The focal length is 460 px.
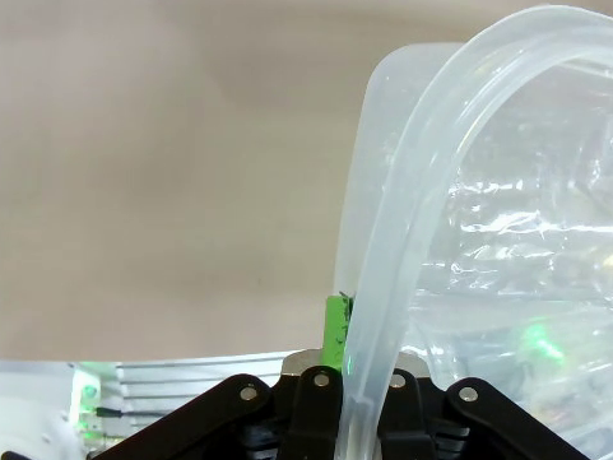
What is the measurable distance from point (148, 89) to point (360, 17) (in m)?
0.149

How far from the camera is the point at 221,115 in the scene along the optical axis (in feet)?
0.985

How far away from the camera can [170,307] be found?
0.361 metres

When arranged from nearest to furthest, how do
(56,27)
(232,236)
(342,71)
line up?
1. (56,27)
2. (342,71)
3. (232,236)

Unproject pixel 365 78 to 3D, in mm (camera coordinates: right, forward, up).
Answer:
(41, 310, 106)

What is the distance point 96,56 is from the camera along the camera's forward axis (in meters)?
0.262

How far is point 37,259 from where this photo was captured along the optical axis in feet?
1.031

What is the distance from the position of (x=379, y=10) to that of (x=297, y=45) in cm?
6.2

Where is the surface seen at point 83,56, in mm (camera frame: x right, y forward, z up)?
(-145, 260, 110)

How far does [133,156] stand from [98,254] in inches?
3.26

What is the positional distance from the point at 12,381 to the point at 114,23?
42.2 cm

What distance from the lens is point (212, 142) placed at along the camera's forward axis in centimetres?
30.8

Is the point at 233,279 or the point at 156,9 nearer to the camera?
the point at 156,9

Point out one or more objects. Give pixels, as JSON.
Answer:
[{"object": "thin wall", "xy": [367, 388]}]

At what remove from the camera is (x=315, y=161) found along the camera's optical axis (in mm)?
332

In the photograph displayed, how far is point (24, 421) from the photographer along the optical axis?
16.02 inches

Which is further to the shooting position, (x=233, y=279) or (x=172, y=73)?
(x=233, y=279)

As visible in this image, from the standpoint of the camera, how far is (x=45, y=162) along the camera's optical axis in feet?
0.932
